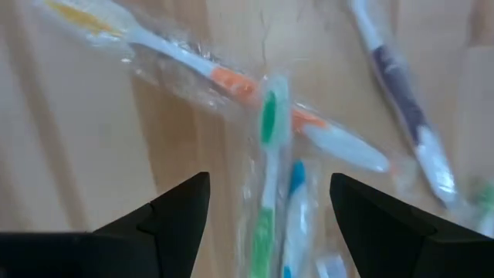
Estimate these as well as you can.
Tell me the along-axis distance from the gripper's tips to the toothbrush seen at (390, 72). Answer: approx. 39 mm
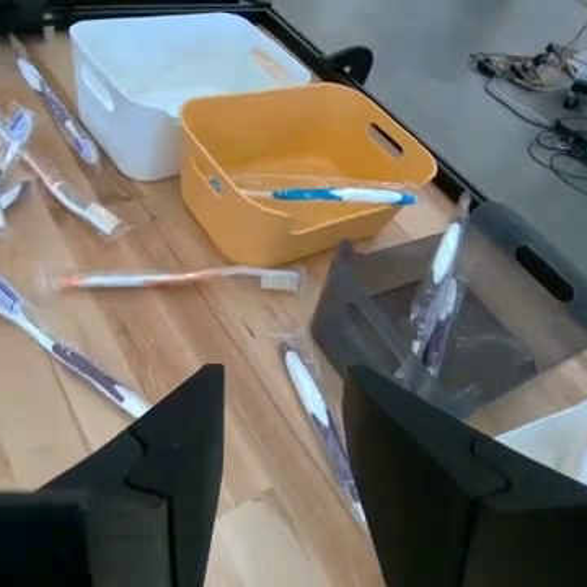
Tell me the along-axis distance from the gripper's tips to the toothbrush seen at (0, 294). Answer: approx. 240 mm
